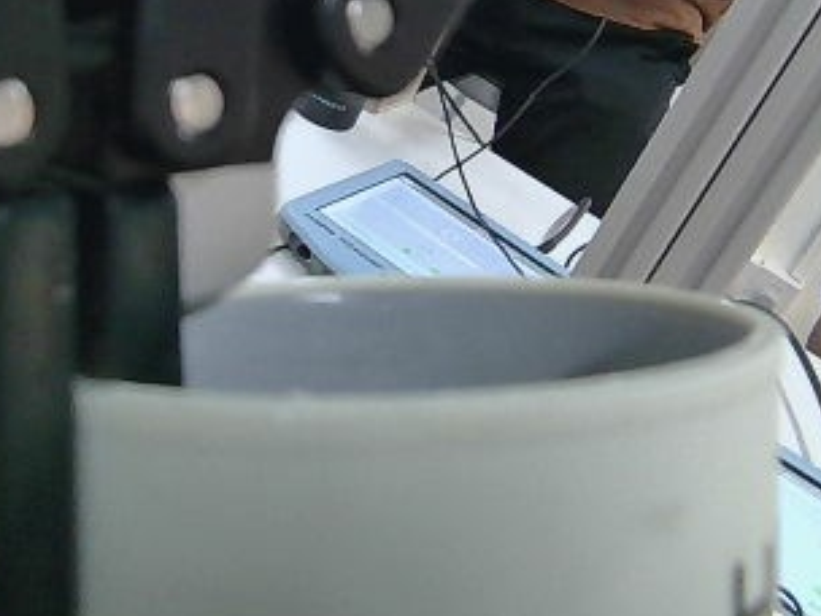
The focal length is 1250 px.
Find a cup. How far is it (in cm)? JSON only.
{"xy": [433, 544], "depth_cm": 10.9}
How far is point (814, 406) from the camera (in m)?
1.137
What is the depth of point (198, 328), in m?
0.173
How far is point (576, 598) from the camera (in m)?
0.113
